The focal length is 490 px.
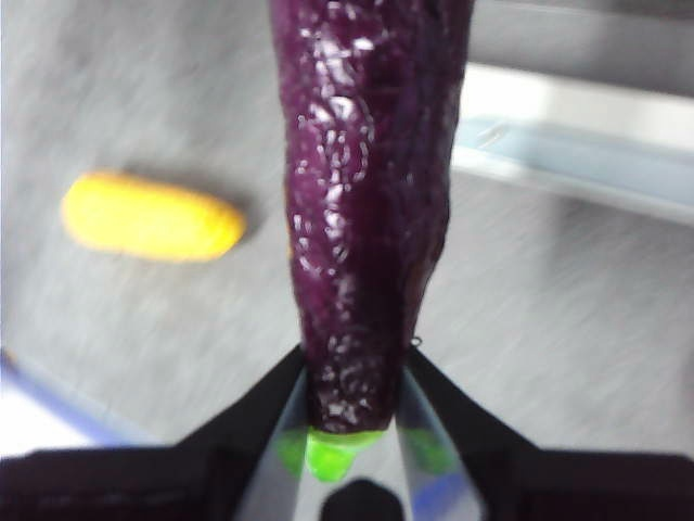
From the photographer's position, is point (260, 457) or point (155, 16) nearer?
point (260, 457)

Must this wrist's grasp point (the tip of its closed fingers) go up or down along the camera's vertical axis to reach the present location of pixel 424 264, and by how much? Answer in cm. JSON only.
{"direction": "up", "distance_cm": 2.5}

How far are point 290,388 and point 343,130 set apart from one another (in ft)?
0.175

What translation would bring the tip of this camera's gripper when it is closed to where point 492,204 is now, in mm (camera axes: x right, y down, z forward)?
(71, -54, 120)

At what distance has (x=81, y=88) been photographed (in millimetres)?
381

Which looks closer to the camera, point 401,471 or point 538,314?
point 538,314

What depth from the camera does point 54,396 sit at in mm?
400

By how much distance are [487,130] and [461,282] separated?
0.080m

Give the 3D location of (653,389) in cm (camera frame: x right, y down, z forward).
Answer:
(13.6, 5.9, 22.4)

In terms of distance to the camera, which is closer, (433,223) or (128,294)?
(433,223)

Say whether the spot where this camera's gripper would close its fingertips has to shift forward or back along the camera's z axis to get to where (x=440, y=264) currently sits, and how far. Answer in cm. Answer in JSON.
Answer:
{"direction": "forward", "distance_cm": 13.1}

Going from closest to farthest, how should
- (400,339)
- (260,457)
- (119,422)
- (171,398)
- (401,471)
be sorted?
(260,457)
(400,339)
(401,471)
(171,398)
(119,422)

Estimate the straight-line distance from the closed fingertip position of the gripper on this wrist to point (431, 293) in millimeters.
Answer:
139

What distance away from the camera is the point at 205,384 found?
0.332 meters

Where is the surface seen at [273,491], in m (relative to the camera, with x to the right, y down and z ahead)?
(-0.015, 0.042, 0.089)

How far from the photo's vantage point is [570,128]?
239mm

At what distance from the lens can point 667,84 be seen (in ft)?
0.730

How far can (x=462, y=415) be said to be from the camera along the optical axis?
0.302 feet

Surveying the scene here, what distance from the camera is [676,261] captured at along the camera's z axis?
0.724ft

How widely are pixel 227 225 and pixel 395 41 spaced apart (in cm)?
23.7

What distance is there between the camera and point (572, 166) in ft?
0.782

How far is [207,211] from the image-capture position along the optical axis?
29.3cm

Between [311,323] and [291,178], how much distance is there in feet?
0.102

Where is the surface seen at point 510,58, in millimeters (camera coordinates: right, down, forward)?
(79, -102, 251)

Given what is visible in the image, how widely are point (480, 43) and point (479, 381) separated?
17.6 cm

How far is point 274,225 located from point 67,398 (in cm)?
23.9

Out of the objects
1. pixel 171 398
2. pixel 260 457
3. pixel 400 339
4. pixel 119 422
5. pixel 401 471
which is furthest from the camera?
pixel 119 422
